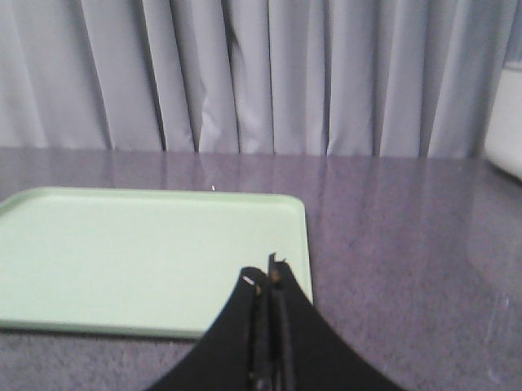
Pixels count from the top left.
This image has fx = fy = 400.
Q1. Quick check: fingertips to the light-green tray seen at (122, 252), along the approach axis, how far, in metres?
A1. 0.262 m.

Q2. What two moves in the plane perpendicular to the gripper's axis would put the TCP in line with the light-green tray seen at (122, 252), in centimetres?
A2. 14.3 cm left; 13.7 cm down.

